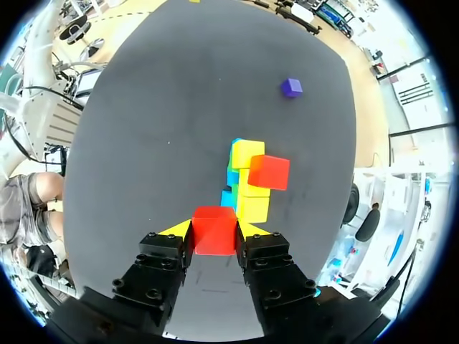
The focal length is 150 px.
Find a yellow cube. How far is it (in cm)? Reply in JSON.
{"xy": [244, 150], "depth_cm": 16.0}
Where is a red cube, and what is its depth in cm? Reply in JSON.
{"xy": [268, 172], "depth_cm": 13.3}
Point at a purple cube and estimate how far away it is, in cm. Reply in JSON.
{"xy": [292, 89], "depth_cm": 24.2}
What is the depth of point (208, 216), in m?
0.106
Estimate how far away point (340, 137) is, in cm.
27.9
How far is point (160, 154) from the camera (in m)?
0.230
